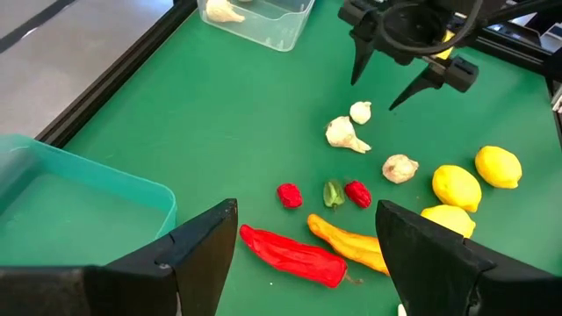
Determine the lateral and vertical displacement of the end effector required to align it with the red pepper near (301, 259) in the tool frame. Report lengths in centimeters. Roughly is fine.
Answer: right 1cm, then down 15cm
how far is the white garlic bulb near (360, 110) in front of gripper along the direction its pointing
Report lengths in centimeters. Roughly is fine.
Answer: 35cm
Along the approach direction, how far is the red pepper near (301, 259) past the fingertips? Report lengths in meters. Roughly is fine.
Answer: 0.15m
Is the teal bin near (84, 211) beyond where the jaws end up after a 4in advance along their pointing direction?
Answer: yes
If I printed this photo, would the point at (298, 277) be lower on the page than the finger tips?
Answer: yes
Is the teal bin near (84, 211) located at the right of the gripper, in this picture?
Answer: no
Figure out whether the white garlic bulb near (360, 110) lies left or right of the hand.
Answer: right
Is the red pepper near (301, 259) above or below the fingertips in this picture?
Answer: below
